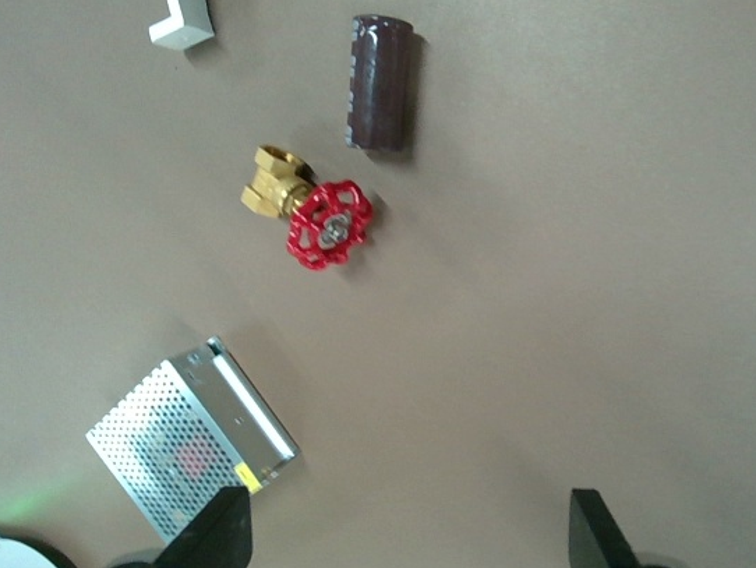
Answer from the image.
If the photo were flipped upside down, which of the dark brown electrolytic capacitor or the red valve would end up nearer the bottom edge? the dark brown electrolytic capacitor
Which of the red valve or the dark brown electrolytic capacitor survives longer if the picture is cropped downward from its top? the red valve
